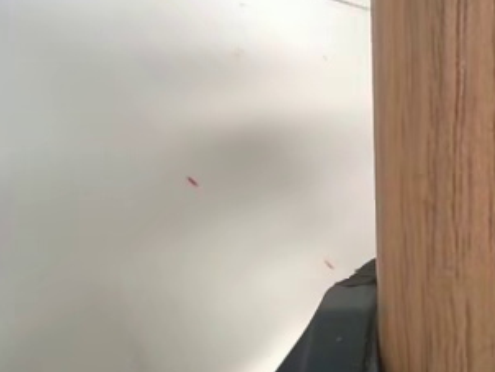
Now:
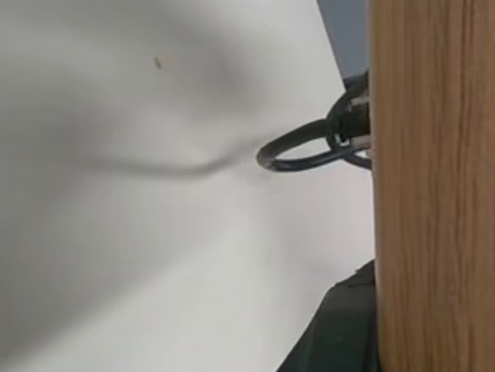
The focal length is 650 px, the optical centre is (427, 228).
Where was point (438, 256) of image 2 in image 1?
moved
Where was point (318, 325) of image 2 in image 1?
on the gripper
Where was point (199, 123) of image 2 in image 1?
hidden
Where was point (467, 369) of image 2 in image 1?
moved
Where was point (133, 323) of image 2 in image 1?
out of view
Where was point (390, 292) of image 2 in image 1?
on the gripper
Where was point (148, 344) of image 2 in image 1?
out of view
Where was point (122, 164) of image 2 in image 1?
out of view
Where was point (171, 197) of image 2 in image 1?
out of view
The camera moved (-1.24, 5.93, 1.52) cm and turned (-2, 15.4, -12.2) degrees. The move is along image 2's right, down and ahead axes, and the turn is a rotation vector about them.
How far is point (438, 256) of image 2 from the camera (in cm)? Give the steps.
In image 1: it moved, so can't triangulate
Depth by eye ≈ 6.5 cm
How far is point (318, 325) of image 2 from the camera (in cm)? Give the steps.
In image 1: it moves with the camera, so can't triangulate
Depth by eye ≈ 7.6 cm
